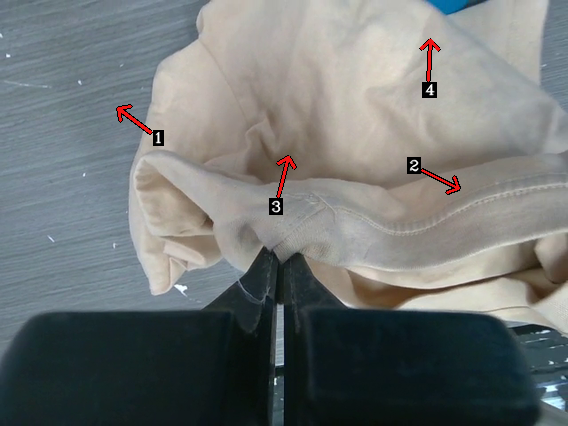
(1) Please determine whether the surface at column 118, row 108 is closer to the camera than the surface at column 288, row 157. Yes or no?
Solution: No
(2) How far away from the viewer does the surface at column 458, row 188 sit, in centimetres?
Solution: 17
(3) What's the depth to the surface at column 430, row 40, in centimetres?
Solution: 19
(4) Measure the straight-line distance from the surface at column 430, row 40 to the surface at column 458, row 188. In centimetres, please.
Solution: 8
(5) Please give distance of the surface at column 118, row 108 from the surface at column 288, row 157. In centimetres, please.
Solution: 15
